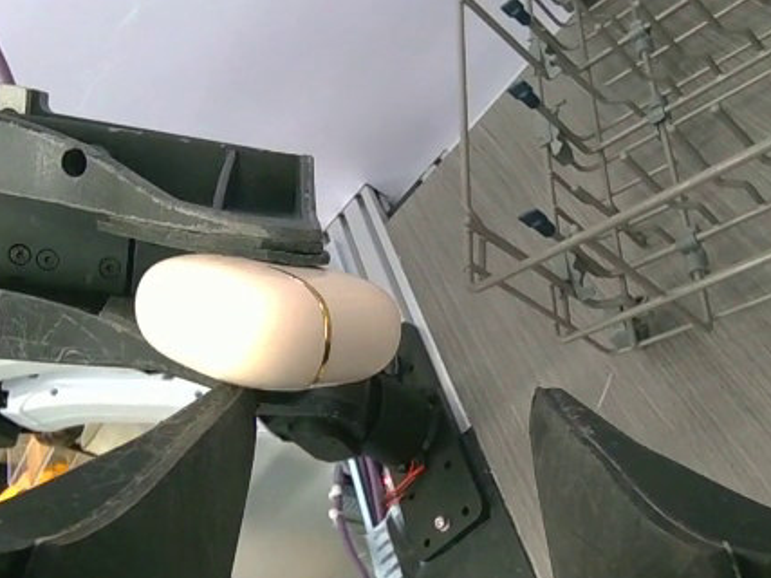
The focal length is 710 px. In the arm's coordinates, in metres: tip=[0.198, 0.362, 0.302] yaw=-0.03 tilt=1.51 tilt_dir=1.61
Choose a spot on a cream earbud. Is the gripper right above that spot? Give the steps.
Cream earbud: pixel (246, 324)
Where the gripper would land: (390, 400)
Gap right in the image ≈ 0.002 m
Gap up in the image ≈ 0.000 m
Image right, in the arm's axes = (cos(yaw), sin(yaw)) = (cos(-0.03), sin(-0.03)) = (1.000, -0.030)
Image up, in the arm's axes = (-sin(yaw), cos(yaw)) = (0.030, 1.000)
Move = gap right × image right + gap up × image up = 0.002 × (1.000, -0.030) + 0.000 × (0.030, 1.000) = (0.002, 0.000) m
Goal = tip + move = (0.198, 0.362) + (0.002, 0.000) = (0.200, 0.362) m
Distance to move = √(0.002² + 0.000²) = 0.002 m
Lined up (within 0.02 m)? 0.002 < 0.02, so yes
